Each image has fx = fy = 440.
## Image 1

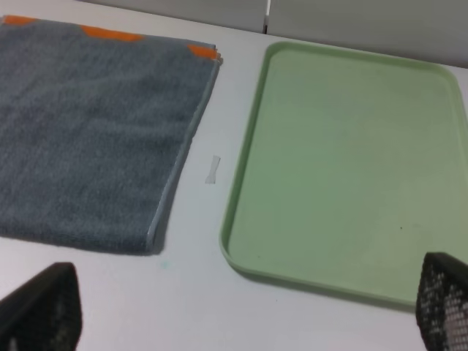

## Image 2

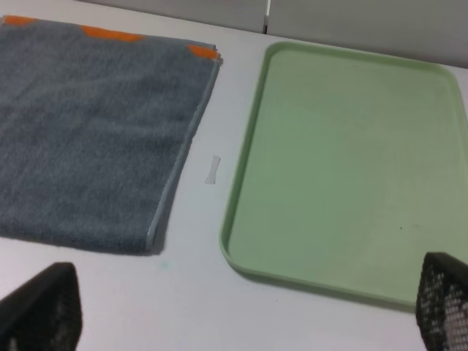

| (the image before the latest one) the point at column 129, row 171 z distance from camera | 18.1 in |
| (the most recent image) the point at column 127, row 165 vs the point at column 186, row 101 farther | the point at column 186, row 101 |
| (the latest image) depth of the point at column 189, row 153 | 19.3 in |
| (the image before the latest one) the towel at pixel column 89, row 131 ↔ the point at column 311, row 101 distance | 10.6 in |
